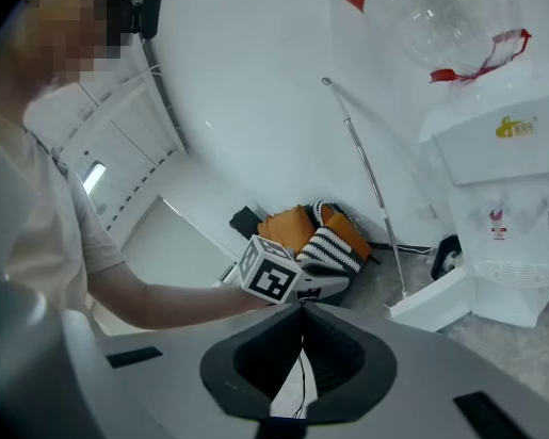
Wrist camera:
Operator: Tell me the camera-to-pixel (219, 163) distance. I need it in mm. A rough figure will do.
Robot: 2423
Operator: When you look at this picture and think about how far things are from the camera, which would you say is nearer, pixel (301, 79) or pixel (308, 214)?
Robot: pixel (301, 79)
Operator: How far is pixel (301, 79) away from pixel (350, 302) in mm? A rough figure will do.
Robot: 1345
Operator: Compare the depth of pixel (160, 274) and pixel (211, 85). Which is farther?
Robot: pixel (160, 274)
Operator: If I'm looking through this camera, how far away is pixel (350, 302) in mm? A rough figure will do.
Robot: 1010
